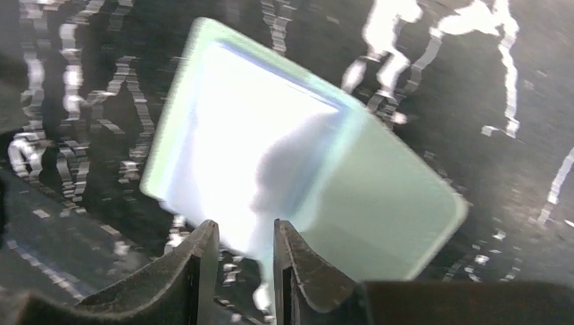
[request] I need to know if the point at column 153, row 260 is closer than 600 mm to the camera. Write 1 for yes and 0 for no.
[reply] 1
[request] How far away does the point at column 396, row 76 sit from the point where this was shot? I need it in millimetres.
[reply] The z-distance from the camera to the point at column 396, row 76 is 169 mm.
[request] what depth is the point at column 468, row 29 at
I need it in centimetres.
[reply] The point at column 468, row 29 sits 15.5 cm from the camera.
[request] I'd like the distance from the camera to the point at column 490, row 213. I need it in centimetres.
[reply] The camera sees the point at column 490, row 213 at a depth of 17.0 cm.
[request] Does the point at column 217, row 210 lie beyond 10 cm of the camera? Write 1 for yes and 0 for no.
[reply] 1
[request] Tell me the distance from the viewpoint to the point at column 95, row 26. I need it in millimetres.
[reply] Measured from the camera, the point at column 95, row 26 is 215 mm away.
